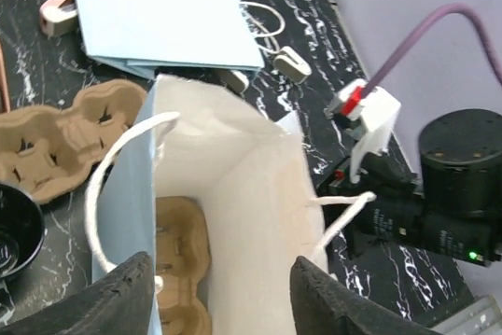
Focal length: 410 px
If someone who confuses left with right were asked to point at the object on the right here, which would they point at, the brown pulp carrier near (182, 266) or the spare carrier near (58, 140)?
the spare carrier
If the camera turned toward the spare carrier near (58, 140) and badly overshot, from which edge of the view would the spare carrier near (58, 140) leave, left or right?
right
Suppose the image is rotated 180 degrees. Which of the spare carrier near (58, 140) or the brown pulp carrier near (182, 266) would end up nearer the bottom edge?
the spare carrier
